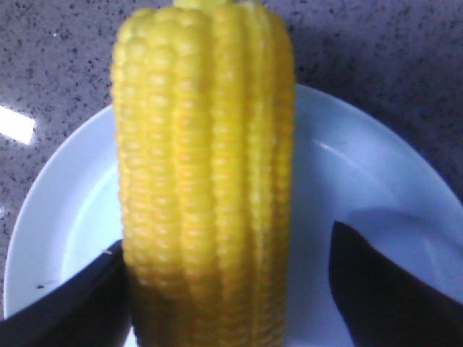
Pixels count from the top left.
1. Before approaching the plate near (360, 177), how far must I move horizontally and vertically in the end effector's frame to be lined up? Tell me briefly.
Shift 1.7 in to the right and 0.8 in up.
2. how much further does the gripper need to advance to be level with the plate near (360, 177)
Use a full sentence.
Depth-wise, along the approach, the plate lies in front of the fingers by 0.8 in.
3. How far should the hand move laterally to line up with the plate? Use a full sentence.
I need to move sideways to line up with the plate, and the move is 1.7 in to the right.
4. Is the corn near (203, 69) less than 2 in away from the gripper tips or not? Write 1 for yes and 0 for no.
0
